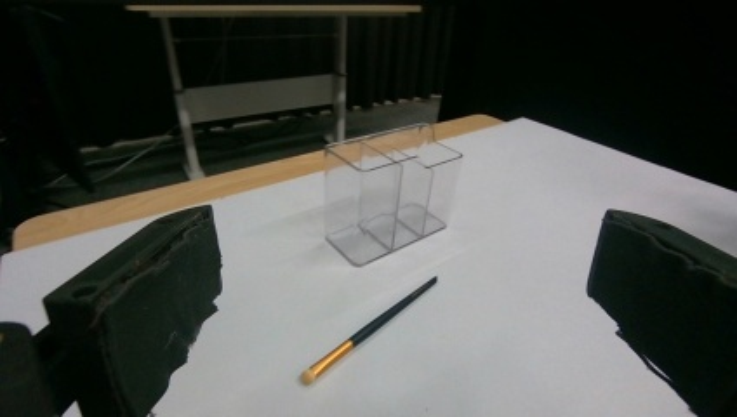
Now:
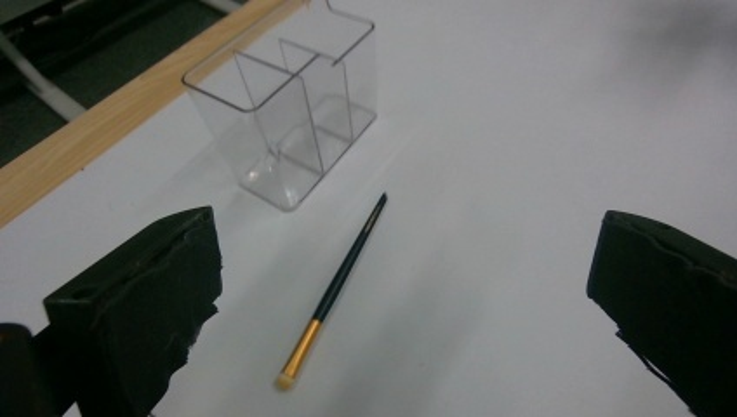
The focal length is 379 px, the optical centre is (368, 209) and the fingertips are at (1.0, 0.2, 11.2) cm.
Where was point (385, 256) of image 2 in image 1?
[423, 318]
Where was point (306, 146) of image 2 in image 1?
[385, 230]
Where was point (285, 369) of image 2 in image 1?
[312, 367]
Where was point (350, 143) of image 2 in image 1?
[419, 237]
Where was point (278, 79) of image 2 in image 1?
[385, 161]
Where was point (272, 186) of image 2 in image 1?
[349, 246]
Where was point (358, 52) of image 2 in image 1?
[445, 170]
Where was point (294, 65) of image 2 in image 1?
[398, 158]
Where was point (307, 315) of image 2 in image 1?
[345, 337]
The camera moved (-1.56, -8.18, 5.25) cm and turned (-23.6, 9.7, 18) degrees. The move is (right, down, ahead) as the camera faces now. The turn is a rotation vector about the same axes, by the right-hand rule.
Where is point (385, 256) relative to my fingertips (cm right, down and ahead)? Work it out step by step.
Same point in image 1: (423, 318)
Lens distortion: small
With the camera's turn undone = (423, 318) rotated by (23.6, -9.7, -18) degrees = (364, 149)
Parallax in y = 149 - 256 = -107 px
Pixels from centre = 149 - 209 = -60 px
Depth = (focal length * move down - pixels from centre * move ahead) / parallax = (379 * (-8.18) - (-60) * 5.25) / (-107) = (-3100.22 - (-315)) / (-107) = -2785.22 / (-107) = 26.0 cm
Right of the camera = (x - centre x) * depth / focal length = (385 - 368) * 26.0 / 379 = 1.2 cm
Down from the camera = (y - centre y) * depth / focal length = (256 - 209) * 26.0 / 379 = 3.2 cm
From the fingertips = (right, down, depth) - fingertips = (1.2, 3.2, 26.0) - (1.0, 0.2, 11.2) = (0.2, 3.0, 14.8) cm
Between the fingers? no
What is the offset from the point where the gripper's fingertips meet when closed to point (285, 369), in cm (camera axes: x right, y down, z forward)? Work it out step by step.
Same point in image 1: (312, 367)
Lens distortion: small
With the camera's turn undone = (312, 367) rotated by (23.6, -9.7, -18) degrees = (278, 225)
Parallax in y = 225 - 369 = -144 px
Pixels from centre = 225 - 209 = 16 px
Depth = (focal length * move down - pixels from centre * move ahead) / parallax = (379 * (-8.18) - 16 * 5.25) / (-144) = (-3100.22 - 84) / (-144) = -3184.22 / (-144) = 22.1 cm
Right of the camera = (x - centre x) * depth / focal length = (285 - 368) * 22.1 / 379 = -4.8 cm
Down from the camera = (y - centre y) * depth / focal length = (369 - 209) * 22.1 / 379 = 9.3 cm
From the fingertips = (right, down, depth) - fingertips = (-4.8, 9.3, 22.1) - (1.0, 0.2, 11.2) = (-5.8, 9.1, 10.9) cm
Between the fingers? no
